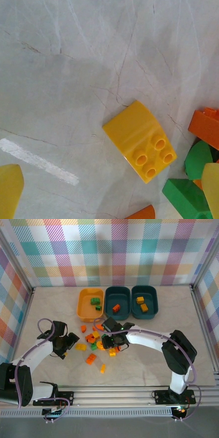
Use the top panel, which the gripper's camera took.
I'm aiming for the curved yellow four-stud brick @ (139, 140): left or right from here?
right
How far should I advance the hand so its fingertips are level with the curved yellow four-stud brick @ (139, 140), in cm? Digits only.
3.4
